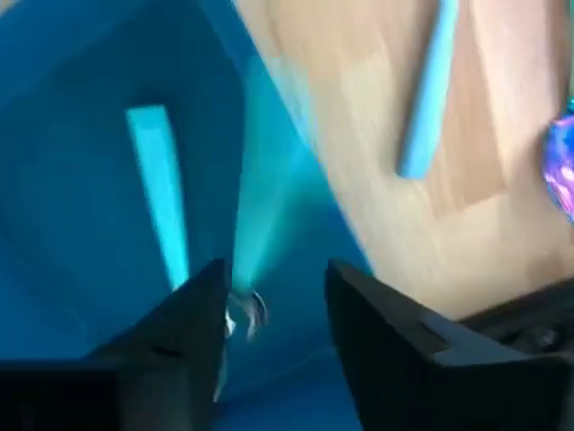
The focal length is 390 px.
1. Is the point at (468,202) out past 20 centimeters from the camera?
yes
2. Range to the point at (435,109) (cm)? Round it. Digits only.
21
3. Which has more distance from the camera: the point at (254,181) or the point at (92,383)?
point at (254,181)
4. Say how far the point at (435,109) is from the point at (468,202). Give it in cm. Round it. Digits only.
7
5. How much further from the camera does the point at (124,236) appear to be than the point at (260,40) (cm)? Round it. Digits only.
3
6. What's the distance from my viewpoint to the point at (178,36) (cm)? Round it. Digits only.
18
7. How far would I have to move to get from the point at (124,236) to the point at (178,36) in a straight line (cm)? Round it. Digits only.
11
8. Can you estimate how far the point at (260,40) is from the point at (254,181) (cm)? Round it. Digits only.
7
